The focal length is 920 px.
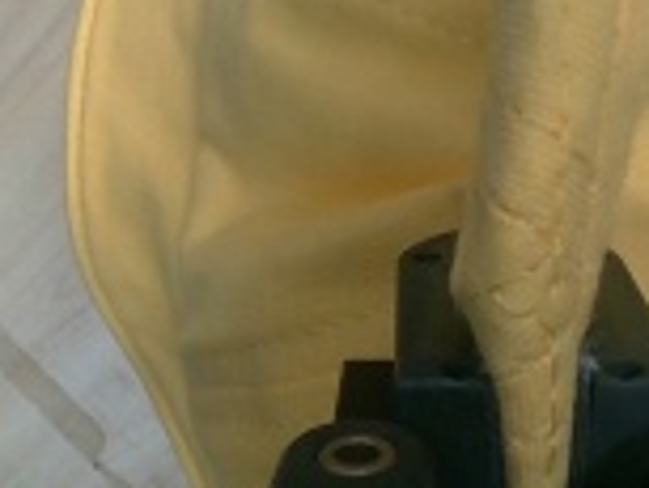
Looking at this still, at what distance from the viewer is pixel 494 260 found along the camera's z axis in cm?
8.0

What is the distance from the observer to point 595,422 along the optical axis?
79 millimetres

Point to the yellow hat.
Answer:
(366, 91)

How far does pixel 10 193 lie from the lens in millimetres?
312

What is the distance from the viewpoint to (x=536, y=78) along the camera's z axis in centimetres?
7.8

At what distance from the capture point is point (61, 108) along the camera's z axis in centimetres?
31.4

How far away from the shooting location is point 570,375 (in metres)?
0.081

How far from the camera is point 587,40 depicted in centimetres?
7.7

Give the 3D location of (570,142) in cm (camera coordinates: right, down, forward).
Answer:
(2.1, -0.9, 7.8)

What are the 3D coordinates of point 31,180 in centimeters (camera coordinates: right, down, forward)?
(-9.4, -2.0, 31.1)

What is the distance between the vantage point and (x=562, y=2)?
0.253ft
